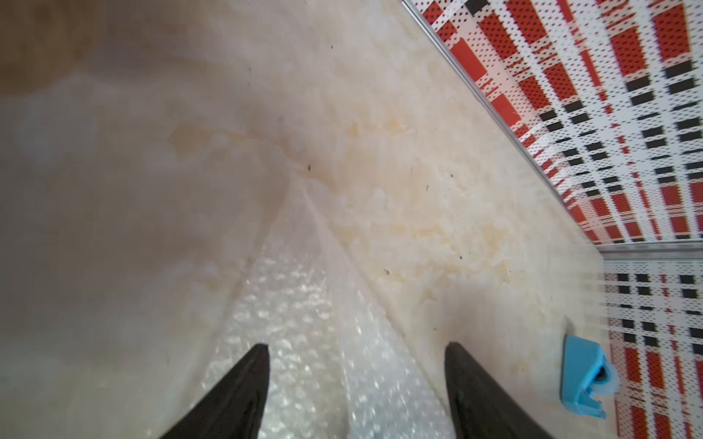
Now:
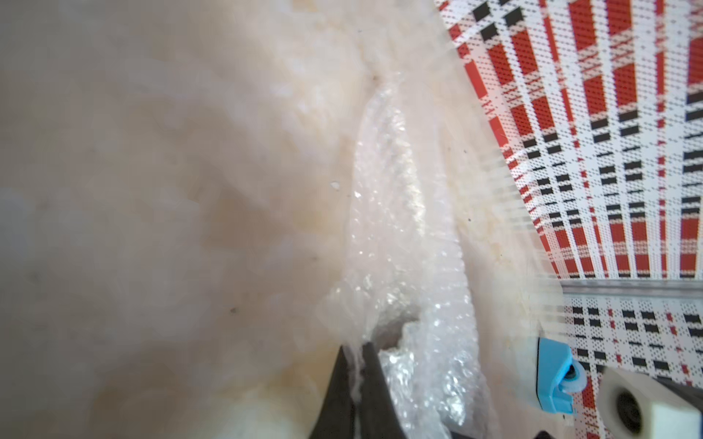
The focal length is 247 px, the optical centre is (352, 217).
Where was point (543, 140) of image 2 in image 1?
[565, 110]
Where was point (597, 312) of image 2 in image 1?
[646, 278]
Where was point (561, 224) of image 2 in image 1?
[598, 193]
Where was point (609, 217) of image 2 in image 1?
[659, 181]
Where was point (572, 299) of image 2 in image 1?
[616, 266]
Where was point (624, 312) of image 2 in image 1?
[682, 277]
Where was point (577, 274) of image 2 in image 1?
[621, 239]
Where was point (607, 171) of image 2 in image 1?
[653, 134]
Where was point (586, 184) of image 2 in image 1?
[625, 150]
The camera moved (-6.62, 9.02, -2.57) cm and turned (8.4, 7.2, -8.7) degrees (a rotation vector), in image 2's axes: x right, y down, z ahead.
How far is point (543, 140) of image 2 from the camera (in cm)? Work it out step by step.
Same point in image 1: (565, 110)
Lens distortion: small
Corrected for the turn = (565, 110) rotated by (-8.4, -7.2, 8.7) degrees = (518, 185)
Disparity in y = 185 − 140 = 45 px
Pixels from centre = 185 − 217 = -32 px
Depth = (focal length × move down − pixels from centre × move ahead) / disparity = (247 × 9.02 − (-32) × (-2.57)) / 45 = (2227.94 − 82.24) / 45 = 2145.7 / 45 = 47.7 cm
